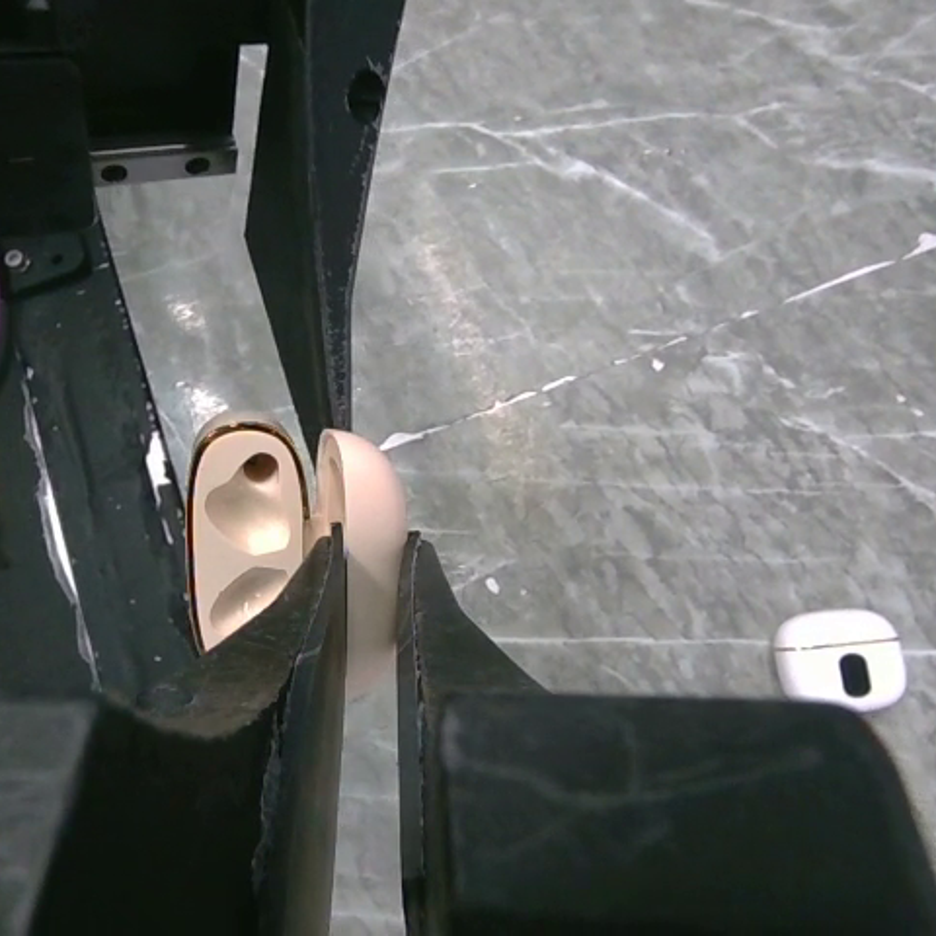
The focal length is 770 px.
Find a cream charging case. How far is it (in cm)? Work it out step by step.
Pixel: (841, 658)
Endpoints: (775, 661), (903, 661)
Size in the image = 903 - 775 = 128 px
True size ≈ 5.4 cm
Depth = focal length · true size / size in the image = 770 · 5.4 / 128 = 32.5 cm
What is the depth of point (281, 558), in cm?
14.8
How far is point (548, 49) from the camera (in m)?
0.444
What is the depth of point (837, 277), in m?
0.400
